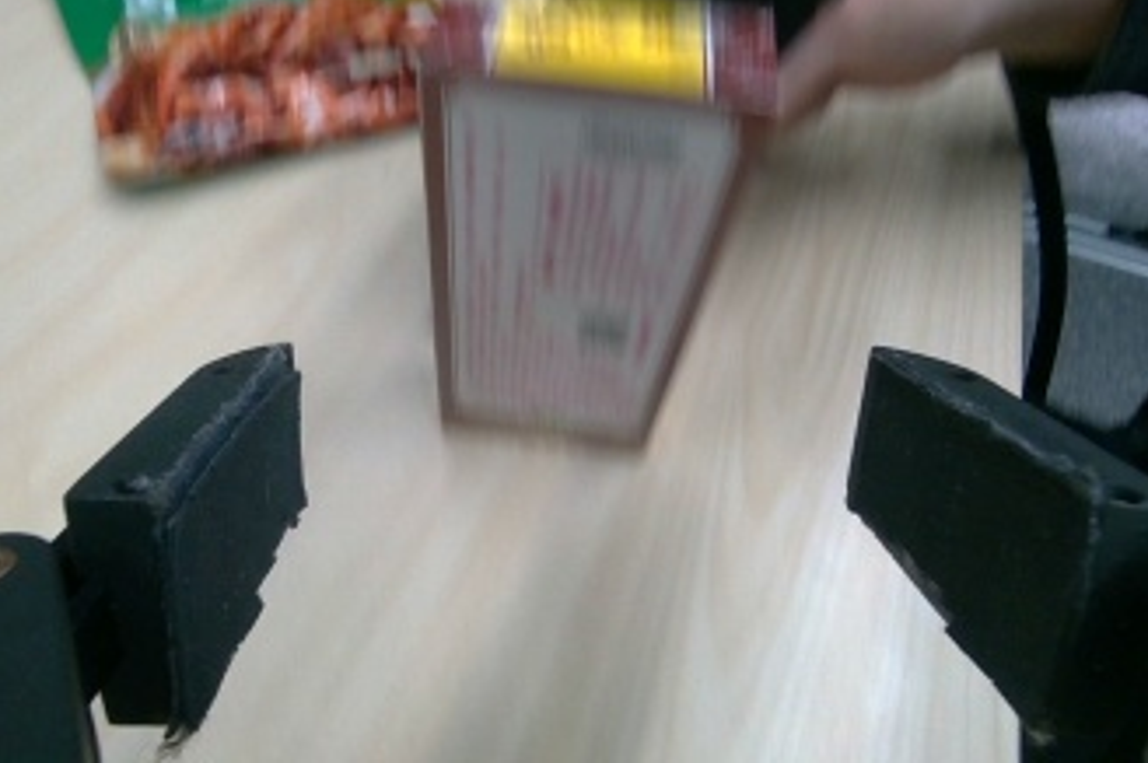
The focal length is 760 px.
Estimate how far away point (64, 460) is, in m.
0.21
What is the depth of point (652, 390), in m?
0.19
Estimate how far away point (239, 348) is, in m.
0.23
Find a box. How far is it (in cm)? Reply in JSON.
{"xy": [596, 89], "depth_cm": 12.9}
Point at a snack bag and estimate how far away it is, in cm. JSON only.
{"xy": [250, 26], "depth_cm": 32.4}
